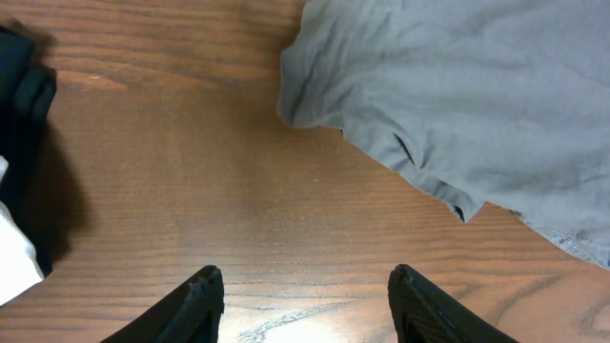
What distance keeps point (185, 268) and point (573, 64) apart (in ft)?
1.262

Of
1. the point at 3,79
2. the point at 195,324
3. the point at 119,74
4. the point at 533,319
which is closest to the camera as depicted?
the point at 195,324

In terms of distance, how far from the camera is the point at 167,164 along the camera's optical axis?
0.789 feet

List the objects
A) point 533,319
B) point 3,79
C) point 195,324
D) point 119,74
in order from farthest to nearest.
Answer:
1. point 533,319
2. point 119,74
3. point 3,79
4. point 195,324

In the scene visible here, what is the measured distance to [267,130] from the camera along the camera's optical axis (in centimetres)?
25.5

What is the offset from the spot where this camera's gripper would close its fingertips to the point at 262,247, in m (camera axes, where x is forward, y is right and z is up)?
(0.147, -0.034, -0.025)

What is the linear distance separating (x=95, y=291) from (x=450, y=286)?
0.276 metres

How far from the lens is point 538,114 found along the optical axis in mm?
279

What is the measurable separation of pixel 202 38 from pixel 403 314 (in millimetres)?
257

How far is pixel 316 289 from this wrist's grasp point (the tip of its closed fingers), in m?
0.160

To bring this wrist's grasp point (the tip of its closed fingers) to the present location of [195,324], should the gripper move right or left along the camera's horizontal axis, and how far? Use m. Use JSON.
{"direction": "left", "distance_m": 0.026}

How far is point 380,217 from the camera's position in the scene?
0.847ft

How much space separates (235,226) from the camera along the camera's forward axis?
242 millimetres

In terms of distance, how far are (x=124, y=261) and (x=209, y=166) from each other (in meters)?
0.093

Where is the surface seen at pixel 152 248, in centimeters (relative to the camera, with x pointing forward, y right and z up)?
(23.1, -11.7, -5.7)

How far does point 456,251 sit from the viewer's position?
0.263 metres

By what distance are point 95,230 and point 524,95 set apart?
0.375 m

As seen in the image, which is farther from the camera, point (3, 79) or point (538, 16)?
point (538, 16)

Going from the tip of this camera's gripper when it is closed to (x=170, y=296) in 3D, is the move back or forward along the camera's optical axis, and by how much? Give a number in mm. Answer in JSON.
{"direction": "back", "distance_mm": 24}

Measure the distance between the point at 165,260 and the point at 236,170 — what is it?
0.086 meters

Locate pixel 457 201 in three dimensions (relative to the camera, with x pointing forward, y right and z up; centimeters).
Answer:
(26.5, 12.9, -2.5)

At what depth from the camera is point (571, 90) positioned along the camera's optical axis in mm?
283

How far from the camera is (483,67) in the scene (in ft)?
0.903

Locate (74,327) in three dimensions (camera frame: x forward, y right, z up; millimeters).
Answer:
(217, -165, -110)

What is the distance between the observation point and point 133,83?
0.245m
